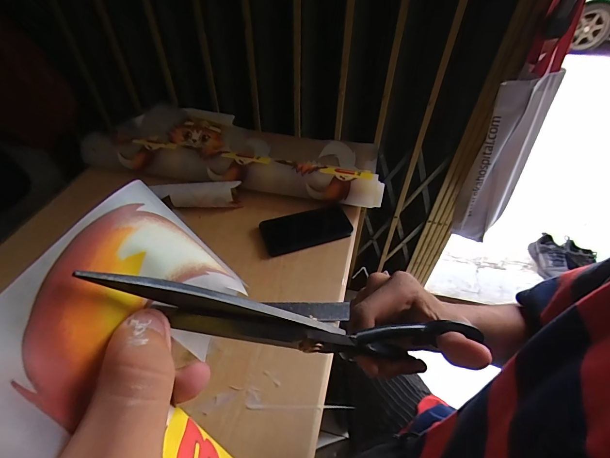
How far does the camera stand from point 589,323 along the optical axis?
0.238m

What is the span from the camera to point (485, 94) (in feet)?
2.439

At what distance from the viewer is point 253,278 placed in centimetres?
50.0

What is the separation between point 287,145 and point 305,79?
0.646ft

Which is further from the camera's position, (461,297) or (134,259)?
(461,297)

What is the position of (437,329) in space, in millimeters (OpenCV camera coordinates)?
(84, 64, 206)

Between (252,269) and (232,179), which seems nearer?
(252,269)

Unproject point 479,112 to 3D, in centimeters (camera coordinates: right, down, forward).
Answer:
(41.6, -27.8, 77.7)

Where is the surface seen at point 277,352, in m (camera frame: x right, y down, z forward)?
(-0.036, 0.161, 0.426)

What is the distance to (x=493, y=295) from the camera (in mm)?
1373

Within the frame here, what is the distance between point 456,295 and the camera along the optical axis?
1.377m

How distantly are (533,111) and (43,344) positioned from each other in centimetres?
80.6

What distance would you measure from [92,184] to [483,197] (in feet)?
2.710

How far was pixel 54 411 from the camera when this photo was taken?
7.8cm

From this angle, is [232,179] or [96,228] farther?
[232,179]

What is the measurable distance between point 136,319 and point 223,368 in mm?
348

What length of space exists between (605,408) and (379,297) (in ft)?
0.455

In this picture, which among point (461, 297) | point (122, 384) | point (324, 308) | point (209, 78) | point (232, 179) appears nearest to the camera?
point (122, 384)

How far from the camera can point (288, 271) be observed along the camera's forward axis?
0.519 meters

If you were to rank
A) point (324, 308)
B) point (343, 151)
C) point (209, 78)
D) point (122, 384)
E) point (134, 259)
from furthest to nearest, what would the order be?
point (209, 78) > point (343, 151) > point (324, 308) > point (134, 259) > point (122, 384)

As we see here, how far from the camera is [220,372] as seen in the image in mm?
411

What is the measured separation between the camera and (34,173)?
3.050 ft
